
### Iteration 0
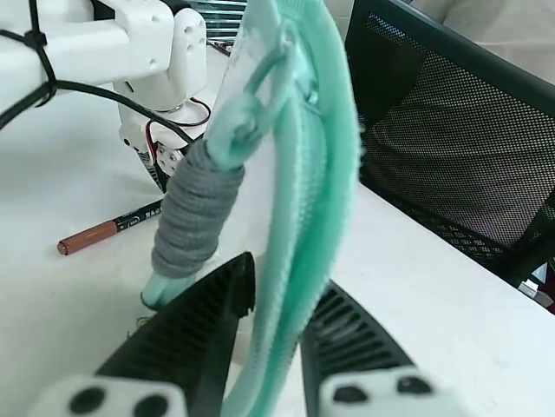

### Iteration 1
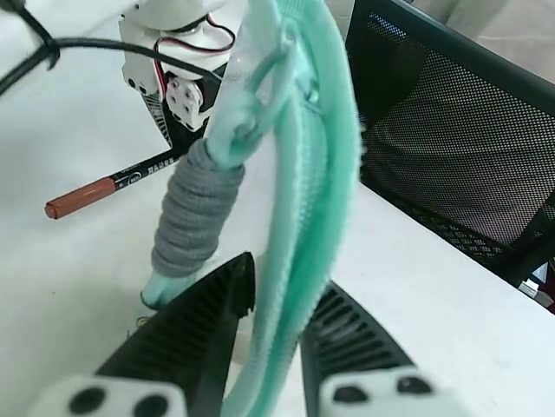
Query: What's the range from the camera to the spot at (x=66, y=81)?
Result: 346mm
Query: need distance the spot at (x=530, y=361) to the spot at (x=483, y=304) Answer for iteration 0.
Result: 54mm
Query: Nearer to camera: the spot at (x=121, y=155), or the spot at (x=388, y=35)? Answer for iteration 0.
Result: the spot at (x=121, y=155)
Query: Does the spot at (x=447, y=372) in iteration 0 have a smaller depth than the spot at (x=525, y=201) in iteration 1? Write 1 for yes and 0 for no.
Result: 1
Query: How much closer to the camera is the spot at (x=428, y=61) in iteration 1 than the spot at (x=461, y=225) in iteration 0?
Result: 89mm
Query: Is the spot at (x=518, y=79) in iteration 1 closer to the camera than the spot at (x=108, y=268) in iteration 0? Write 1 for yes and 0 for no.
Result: 0
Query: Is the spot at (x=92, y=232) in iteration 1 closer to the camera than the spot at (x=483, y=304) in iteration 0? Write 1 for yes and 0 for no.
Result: 1
